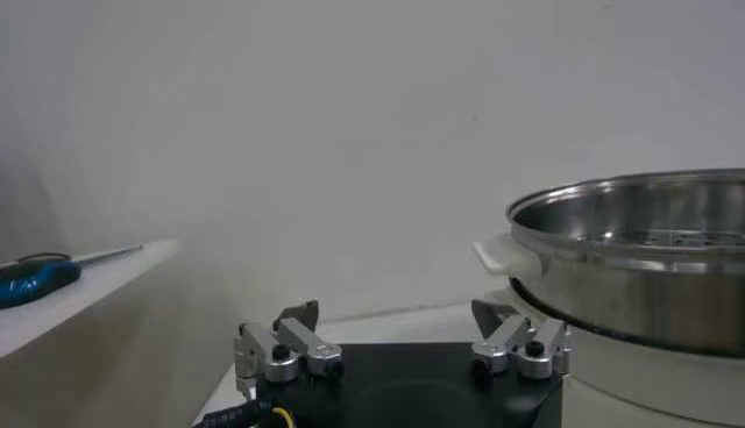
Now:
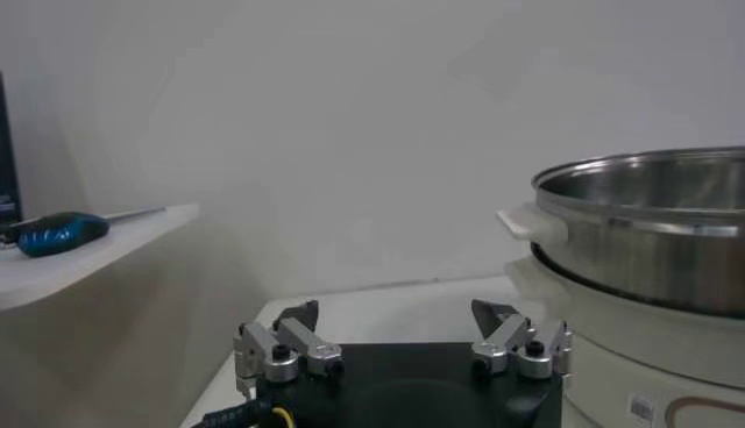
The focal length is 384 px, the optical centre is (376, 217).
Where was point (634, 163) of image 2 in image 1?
[607, 188]
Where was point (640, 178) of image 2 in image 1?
[614, 202]
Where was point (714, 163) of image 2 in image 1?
[683, 186]
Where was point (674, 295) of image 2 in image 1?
[648, 332]
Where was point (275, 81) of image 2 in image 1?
[252, 114]
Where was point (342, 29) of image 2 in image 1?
[318, 62]
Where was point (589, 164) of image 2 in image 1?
[563, 190]
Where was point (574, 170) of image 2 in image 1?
[548, 197]
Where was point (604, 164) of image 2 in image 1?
[578, 190]
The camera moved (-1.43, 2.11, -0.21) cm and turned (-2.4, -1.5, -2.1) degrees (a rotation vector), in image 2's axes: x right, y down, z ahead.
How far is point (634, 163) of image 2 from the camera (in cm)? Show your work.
In image 1: (607, 188)
Lens distortion: small
With the camera's turn undone = (607, 188) rotated by (2.4, 1.5, 2.1) degrees = (623, 180)
Shift in y = 180 − 163 = 17 px
Pixels from centre = 180 − 217 = -37 px
Depth = (focal length × move down − pixels from centre × move ahead) / shift = (384 × 2.11 − (-37) × (-0.21)) / 17 = (810.24 − 7.77) / 17 = 802.47 / 17 = 47.2 cm
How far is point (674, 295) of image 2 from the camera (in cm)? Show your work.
In image 1: (648, 332)
Lens distortion: small
With the camera's turn undone = (648, 332) rotated by (2.4, 1.5, 2.1) degrees = (656, 327)
Shift in y = 327 − 295 = 32 px
Pixels from centre = 327 − 217 = 110 px
Depth = (focal length × move down − pixels from centre × move ahead) / shift = (384 × 2.11 − 110 × (-0.21)) / 32 = (810.24 − (-23.1)) / 32 = 833.34 / 32 = 26.0 cm
